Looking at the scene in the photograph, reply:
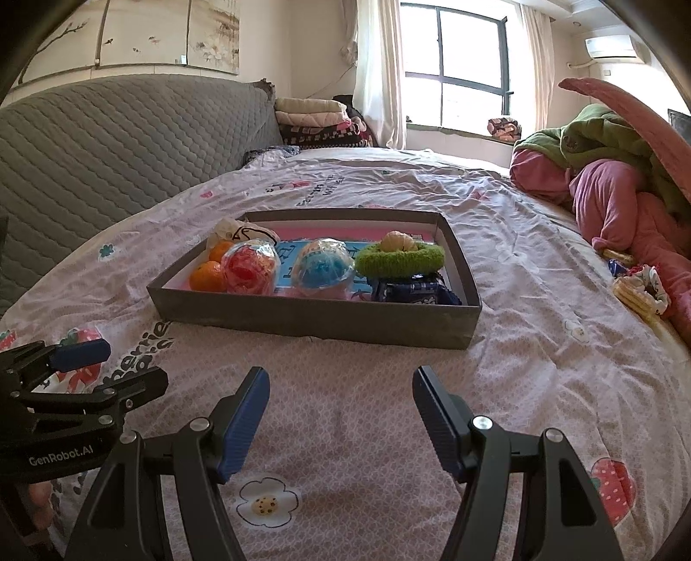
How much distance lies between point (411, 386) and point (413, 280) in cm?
7.9

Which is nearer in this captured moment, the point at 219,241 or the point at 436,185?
the point at 219,241

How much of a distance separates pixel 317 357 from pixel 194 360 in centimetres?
9.7

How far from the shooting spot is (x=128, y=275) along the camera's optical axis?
29.3 cm

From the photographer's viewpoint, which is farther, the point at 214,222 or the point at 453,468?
the point at 214,222

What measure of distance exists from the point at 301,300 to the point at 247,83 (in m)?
1.85

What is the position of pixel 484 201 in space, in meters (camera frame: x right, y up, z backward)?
(0.315, 0.225, -0.501)

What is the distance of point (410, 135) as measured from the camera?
233.0cm

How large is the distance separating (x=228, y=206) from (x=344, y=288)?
430 millimetres

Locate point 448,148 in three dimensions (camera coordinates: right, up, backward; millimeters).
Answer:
(1124, 1636, -2318)

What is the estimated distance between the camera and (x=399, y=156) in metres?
1.15

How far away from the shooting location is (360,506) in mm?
99

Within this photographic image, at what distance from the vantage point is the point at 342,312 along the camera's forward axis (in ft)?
0.59

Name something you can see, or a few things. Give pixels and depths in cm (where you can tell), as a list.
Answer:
- grey tray (311, 321): 19.1 cm
- blue wrapped ball (321, 267): 19.6 cm
- red wrapped ball (250, 267): 20.5 cm
- dark blue packet (414, 291): 19.3 cm
- grey quilted headboard (108, 129)

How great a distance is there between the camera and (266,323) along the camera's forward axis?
20.1 centimetres

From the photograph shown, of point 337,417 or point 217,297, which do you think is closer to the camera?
point 337,417

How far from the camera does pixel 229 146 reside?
1.07 m

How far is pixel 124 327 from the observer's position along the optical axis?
21.3 cm
